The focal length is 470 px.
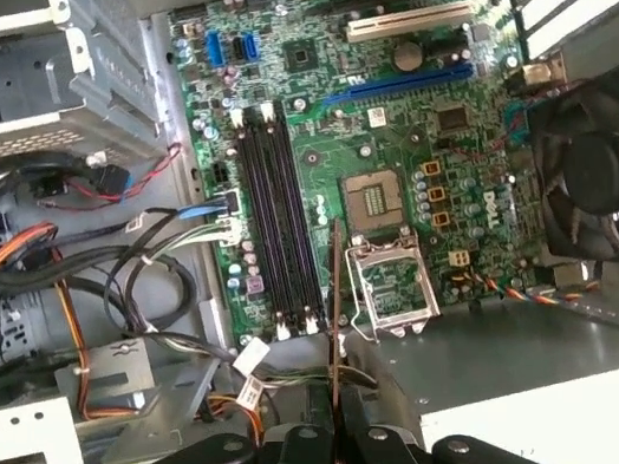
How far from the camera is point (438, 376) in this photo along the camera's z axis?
0.787 feet

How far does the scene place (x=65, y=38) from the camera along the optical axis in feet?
1.105

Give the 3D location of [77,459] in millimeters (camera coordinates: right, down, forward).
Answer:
(-97, 95, 187)

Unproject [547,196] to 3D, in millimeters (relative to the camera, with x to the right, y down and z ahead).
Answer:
(148, -22, 294)

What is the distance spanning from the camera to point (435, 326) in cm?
32.8

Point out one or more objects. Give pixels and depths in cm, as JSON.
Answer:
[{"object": "CPU socket", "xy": [376, 198], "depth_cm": 33.8}]

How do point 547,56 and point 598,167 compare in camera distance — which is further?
point 547,56

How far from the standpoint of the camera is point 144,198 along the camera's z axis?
1.121ft

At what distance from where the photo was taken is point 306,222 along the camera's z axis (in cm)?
33.6

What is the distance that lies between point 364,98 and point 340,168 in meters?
0.052

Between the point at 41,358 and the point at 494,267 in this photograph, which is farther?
the point at 494,267

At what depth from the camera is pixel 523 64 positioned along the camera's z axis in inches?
13.53

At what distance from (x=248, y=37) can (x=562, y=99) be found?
20.1 cm

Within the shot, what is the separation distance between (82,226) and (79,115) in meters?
0.156

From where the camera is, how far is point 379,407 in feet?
1.107

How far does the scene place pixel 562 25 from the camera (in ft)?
0.983

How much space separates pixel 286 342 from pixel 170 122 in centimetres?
18.3

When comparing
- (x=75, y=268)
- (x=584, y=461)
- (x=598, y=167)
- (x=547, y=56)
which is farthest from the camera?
(x=547, y=56)
